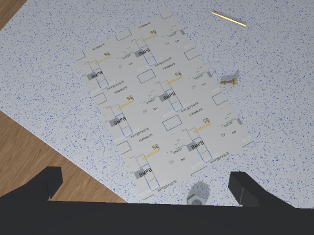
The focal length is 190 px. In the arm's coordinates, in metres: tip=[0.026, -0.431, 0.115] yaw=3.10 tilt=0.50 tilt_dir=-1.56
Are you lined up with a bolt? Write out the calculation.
Bolt: pixel (232, 81)
Spot straight below the gripper: (149, 168)
Gap right in the image ≈ 0.144 m
Gap up in the image ≈ 0.153 m
Image right, in the arm's axes = (cos(yaw), sin(yaw)) = (cos(3.10), sin(3.10)) = (-0.999, 0.042)
Image up, in the arm's axes = (-sin(yaw), cos(yaw)) = (-0.042, -0.999)
Move = gap right × image right + gap up × image up = 0.144 × (-0.999, 0.042) + 0.153 × (-0.042, -0.999) = (-0.150, -0.147) m
Target = tip + move = (0.026, -0.431) + (-0.150, -0.147) = (-0.124, -0.578) m
Distance to move = √((-0.150)² + (-0.147)²) = 0.210 m
Lined up (within 0.02 m)? 0.210 ≥ 0.02, so no
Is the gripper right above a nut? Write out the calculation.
Nut: pixel (193, 198)
Spot straight below the gripper: (149, 168)
Gap right in the image ≈ 0.071 m
Gap up in the image ≈ -0.042 m
Image right, in the arm's axes = (cos(yaw), sin(yaw)) = (cos(3.10), sin(3.10)) = (-0.999, 0.042)
Image up, in the arm's axes = (-sin(yaw), cos(yaw)) = (-0.042, -0.999)
Move = gap right × image right + gap up × image up = 0.071 × (-0.999, 0.042) + (-0.042) × (-0.042, -0.999) = (-0.069, 0.045) m
Target = tip + move = (0.026, -0.431) + (-0.069, 0.045) = (-0.043, -0.386) m
Distance to move = √((-0.069)² + 0.045²) = 0.082 m
Lined up (within 0.02 m)? 0.082 ≥ 0.02, so no
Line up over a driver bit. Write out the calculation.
Driver bit: pixel (229, 19)
Spot straight below the gripper: (149, 168)
Gap right in the image ≈ 0.147 m
Gap up in the image ≈ 0.284 m
Image right, in the arm's axes = (cos(yaw), sin(yaw)) = (cos(3.10), sin(3.10)) = (-0.999, 0.042)
Image up, in the arm's axes = (-sin(yaw), cos(yaw)) = (-0.042, -0.999)
Move = gap right × image right + gap up × image up = 0.147 × (-0.999, 0.042) + 0.284 × (-0.042, -0.999) = (-0.159, -0.278) m
Target = tip + move = (0.026, -0.431) + (-0.159, -0.278) = (-0.133, -0.709) m
Distance to move = √((-0.159)² + (-0.278)²) = 0.320 m
Already lined up (within 0.02 m)? 0.320 ≥ 0.02, so no
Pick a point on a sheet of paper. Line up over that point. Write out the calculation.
Sheet of paper: pixel (161, 104)
Spot straight below the gripper: (149, 168)
Gap right in the image ≈ 0.019 m
Gap up in the image ≈ 0.113 m
Image right, in the arm's axes = (cos(yaw), sin(yaw)) = (cos(3.10), sin(3.10)) = (-0.999, 0.042)
Image up, in the arm's axes = (-sin(yaw), cos(yaw)) = (-0.042, -0.999)
Move = gap right × image right + gap up × image up = 0.019 × (-0.999, 0.042) + 0.113 × (-0.042, -0.999) = (-0.024, -0.112) m
Target = tip + move = (0.026, -0.431) + (-0.024, -0.112) = (0.002, -0.543) m
Distance to move = √((-0.024)² + (-0.112)²) = 0.115 m
Already lined up (within 0.02 m)? 0.115 ≥ 0.02, so no
